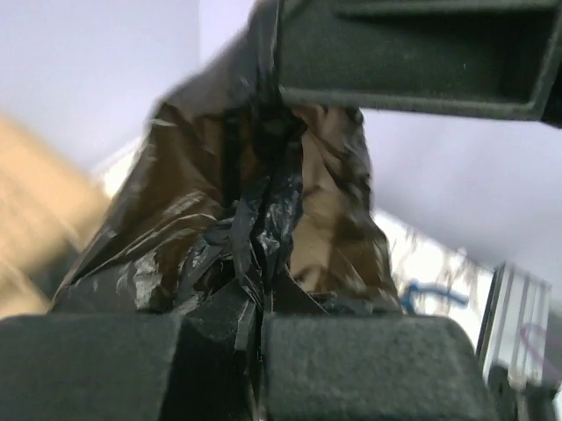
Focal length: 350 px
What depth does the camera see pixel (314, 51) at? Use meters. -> About 0.088 m.
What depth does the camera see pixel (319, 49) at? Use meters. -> About 0.088 m.
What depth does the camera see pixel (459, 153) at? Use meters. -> About 0.571 m.
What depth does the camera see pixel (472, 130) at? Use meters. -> About 0.536 m.
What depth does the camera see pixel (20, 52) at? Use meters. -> About 0.430 m.
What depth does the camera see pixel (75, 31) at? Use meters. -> About 0.473 m.
